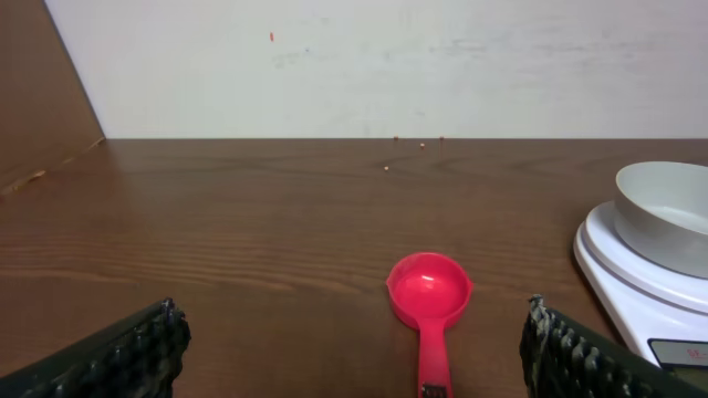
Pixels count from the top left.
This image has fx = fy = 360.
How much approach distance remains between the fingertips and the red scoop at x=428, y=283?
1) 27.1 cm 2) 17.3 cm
2

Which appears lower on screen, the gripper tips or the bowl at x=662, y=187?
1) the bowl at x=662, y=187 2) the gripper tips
2

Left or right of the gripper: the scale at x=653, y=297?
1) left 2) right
2

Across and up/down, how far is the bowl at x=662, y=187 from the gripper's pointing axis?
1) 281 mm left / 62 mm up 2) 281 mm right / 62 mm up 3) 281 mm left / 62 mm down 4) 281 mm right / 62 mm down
4

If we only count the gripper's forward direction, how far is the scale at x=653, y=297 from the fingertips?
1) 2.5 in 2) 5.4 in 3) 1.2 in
2

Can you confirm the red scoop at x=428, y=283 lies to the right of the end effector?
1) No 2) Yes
2

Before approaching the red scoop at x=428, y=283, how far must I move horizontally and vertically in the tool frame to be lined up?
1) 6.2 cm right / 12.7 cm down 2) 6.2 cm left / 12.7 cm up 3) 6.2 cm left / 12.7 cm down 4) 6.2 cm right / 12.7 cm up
1

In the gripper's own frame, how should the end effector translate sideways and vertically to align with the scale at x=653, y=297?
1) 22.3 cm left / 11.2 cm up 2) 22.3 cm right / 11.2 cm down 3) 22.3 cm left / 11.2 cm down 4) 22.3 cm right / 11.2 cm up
2

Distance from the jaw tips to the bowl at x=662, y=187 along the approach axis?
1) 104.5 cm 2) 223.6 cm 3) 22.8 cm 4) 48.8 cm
3

